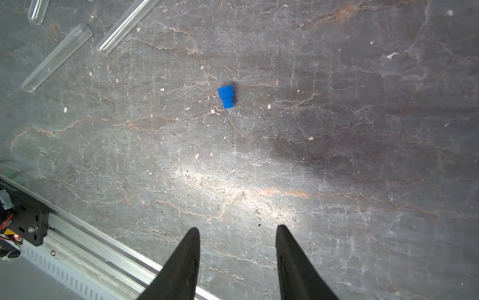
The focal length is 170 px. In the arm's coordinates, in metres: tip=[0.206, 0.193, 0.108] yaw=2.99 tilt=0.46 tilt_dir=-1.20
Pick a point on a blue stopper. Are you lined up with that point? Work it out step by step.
Blue stopper: pixel (225, 91)
Spot straight below the gripper: (257, 187)
Gap right in the image ≈ -0.033 m
Gap up in the image ≈ 0.098 m
Image right, in the arm's axes = (cos(yaw), sin(yaw)) = (cos(2.99), sin(2.99)) = (-0.989, 0.151)
Image up, in the arm's axes = (-sin(yaw), cos(yaw)) = (-0.151, -0.989)
Move = gap right * image right + gap up * image up = -0.033 * (-0.989, 0.151) + 0.098 * (-0.151, -0.989) = (0.018, -0.102) m
Target = tip + move = (0.206, 0.193) + (0.018, -0.102) = (0.224, 0.091) m
Length of the move = sqrt(0.018^2 + (-0.102)^2) = 0.104 m
Lined up (within 0.02 m)? 0.104 >= 0.02, so no
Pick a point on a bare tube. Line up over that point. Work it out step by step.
Bare tube: pixel (80, 33)
Spot straight below the gripper: (257, 187)
Gap right in the image ≈ -0.249 m
Gap up in the image ≈ 0.186 m
Image right, in the arm's axes = (cos(yaw), sin(yaw)) = (cos(2.99), sin(2.99)) = (-0.989, 0.151)
Image up, in the arm's axes = (-sin(yaw), cos(yaw)) = (-0.151, -0.989)
Move = gap right * image right + gap up * image up = -0.249 * (-0.989, 0.151) + 0.186 * (-0.151, -0.989) = (0.218, -0.222) m
Target = tip + move = (0.206, 0.193) + (0.218, -0.222) = (0.424, -0.029) m
Length of the move = sqrt(0.218^2 + (-0.222)^2) = 0.311 m
Lined up to begin with (within 0.02 m)? 0.311 >= 0.02, so no
